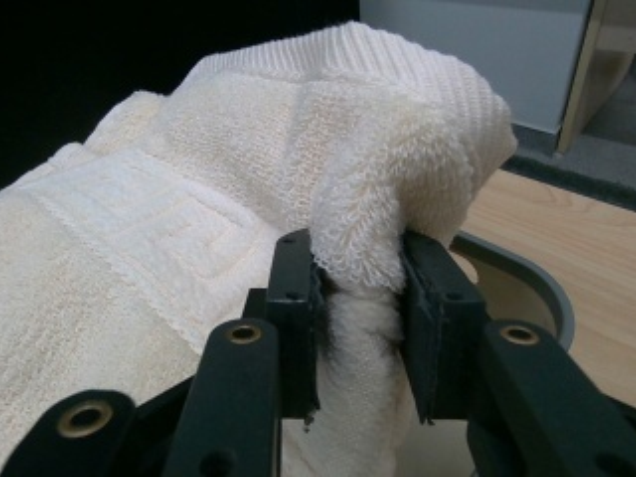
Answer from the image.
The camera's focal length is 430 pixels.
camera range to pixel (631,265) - 302 mm
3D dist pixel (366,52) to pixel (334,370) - 77 mm
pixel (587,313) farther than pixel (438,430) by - 42 mm
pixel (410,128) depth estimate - 88 mm
